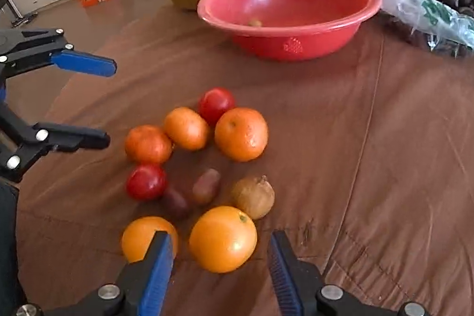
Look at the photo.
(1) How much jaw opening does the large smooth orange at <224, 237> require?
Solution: 38 millimetres
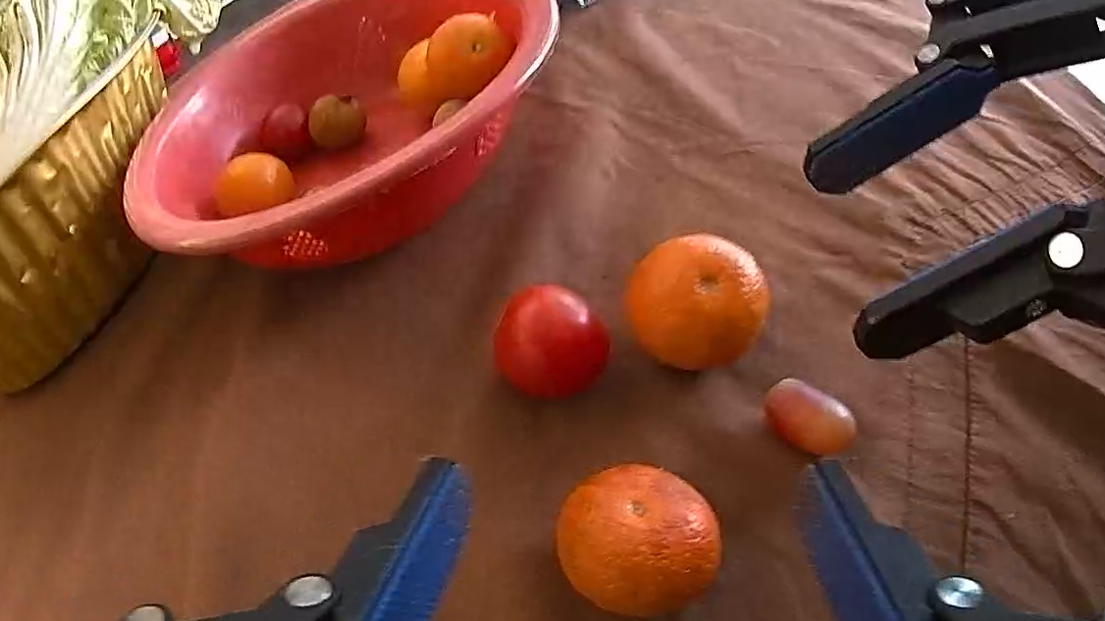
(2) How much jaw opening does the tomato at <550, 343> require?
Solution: 32 millimetres
